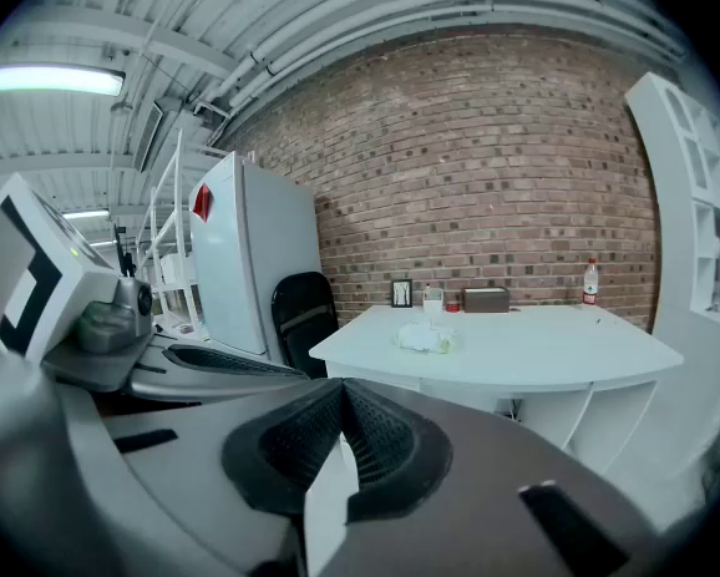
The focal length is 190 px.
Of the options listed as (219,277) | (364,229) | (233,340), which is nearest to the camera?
(219,277)

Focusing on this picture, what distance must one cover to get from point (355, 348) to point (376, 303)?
51.6 cm

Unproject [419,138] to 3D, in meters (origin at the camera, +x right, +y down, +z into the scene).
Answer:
(0.320, -0.783, 0.819)

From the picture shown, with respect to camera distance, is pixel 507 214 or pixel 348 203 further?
pixel 348 203

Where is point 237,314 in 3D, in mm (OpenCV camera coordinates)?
(-530, 114, 715)

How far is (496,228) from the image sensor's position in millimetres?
767

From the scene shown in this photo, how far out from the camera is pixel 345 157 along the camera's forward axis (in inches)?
39.48

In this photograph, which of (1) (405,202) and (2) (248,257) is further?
(1) (405,202)

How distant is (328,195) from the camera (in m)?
1.10

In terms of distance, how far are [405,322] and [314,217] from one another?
2.590 ft

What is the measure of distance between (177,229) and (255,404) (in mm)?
1258

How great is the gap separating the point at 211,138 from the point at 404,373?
260.5 cm

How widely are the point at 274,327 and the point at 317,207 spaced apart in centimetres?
80.5

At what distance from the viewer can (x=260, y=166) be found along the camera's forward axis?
4.260 ft

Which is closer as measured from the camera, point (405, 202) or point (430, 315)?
point (430, 315)

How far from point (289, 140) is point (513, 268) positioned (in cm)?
165.9

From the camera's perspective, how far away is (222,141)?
1.50 metres

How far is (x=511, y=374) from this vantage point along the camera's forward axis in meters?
0.35

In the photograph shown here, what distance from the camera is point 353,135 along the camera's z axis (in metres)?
0.95

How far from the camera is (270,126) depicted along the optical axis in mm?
1192

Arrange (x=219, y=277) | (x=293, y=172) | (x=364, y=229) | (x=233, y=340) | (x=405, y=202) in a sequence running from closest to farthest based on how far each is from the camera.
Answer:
1. (x=219, y=277)
2. (x=233, y=340)
3. (x=405, y=202)
4. (x=364, y=229)
5. (x=293, y=172)

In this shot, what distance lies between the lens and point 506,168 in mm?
684

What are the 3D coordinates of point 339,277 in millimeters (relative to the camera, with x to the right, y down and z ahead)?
(-129, -71, 1168)
